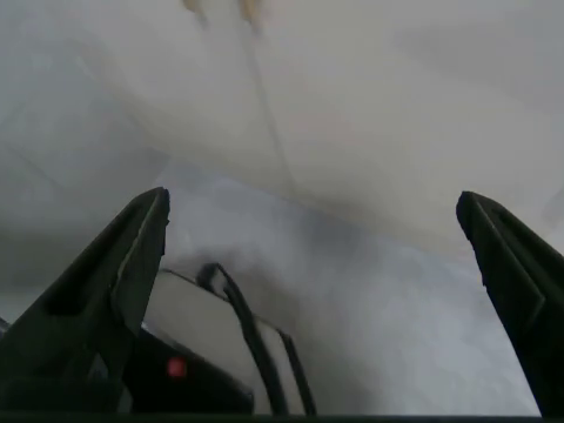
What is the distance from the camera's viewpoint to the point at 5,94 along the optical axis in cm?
62.8

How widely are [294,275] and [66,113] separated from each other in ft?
1.84

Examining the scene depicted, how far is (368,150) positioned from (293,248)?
455 mm

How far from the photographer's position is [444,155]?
1.212ft

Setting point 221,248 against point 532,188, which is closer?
point 532,188

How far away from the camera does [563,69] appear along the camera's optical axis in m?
0.25

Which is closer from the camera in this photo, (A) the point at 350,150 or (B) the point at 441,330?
(A) the point at 350,150

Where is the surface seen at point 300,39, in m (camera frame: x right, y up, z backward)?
(0.016, 0.152, -0.336)

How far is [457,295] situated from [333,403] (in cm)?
31.3

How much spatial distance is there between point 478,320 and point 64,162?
0.88 m

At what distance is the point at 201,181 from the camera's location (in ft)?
3.17

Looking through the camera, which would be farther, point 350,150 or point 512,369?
point 512,369

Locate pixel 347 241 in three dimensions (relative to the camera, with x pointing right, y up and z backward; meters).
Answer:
(0.141, -0.065, -0.823)

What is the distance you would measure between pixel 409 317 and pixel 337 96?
0.52 meters

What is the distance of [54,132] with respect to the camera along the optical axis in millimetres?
750

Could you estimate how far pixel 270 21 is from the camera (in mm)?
336

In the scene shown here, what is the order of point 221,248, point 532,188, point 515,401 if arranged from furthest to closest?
point 221,248 > point 515,401 > point 532,188

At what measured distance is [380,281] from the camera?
2.547 feet

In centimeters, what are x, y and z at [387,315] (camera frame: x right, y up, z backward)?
(20.7, -20.5, -75.0)

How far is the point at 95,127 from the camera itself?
81.8 cm

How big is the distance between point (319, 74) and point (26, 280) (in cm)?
80.2

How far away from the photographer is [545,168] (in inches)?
12.67

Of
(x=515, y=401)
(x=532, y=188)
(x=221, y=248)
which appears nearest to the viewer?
(x=532, y=188)
